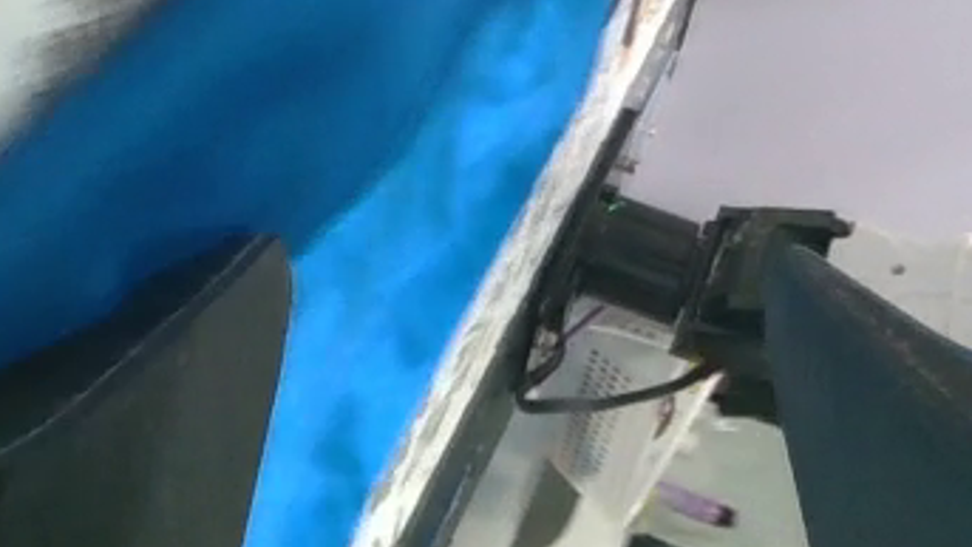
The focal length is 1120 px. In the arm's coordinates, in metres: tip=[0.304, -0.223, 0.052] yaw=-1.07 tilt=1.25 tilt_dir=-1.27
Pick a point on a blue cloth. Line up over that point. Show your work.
Blue cloth: pixel (361, 89)
Going straight down, the gripper lands at: (312, 196)
Error right in the image ≈ 0.015 m
Error up in the image ≈ 0.005 m
Image right, in the arm's axes = (cos(yaw), sin(yaw)) = (cos(-1.07), sin(-1.07)) = (0.480, -0.877)
Image up, in the arm's axes = (-sin(yaw), cos(yaw)) = (0.877, 0.480)
Move = error right · image right + error up · image up = 0.015 · (0.480, -0.877) + 0.005 · (0.877, 0.480) = (0.012, -0.011) m
New position = tip + move = (0.304, -0.223) + (0.012, -0.011) = (0.316, -0.234) m
Distance to move = √(0.012² + (-0.011)²) = 0.016 m
Already lined up (within 0.02 m)? 0.016 < 0.02, so yes
